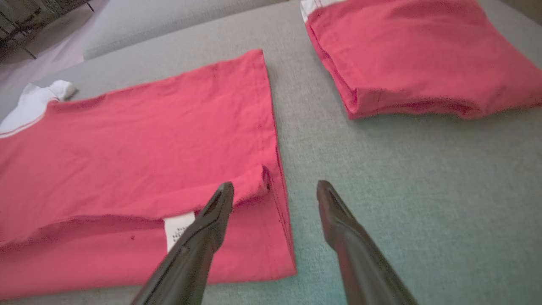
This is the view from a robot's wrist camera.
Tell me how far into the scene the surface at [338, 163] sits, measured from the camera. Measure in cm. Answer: Around 16.4 cm.
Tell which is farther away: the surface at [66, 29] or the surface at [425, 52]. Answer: The surface at [66, 29] is more distant.
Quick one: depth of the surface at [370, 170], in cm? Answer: I'd say 15.7 cm.
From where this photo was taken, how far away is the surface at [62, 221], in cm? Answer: I'd say 15.0 cm.
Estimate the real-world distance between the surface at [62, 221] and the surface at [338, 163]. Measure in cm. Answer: Estimated: 21.3 cm.
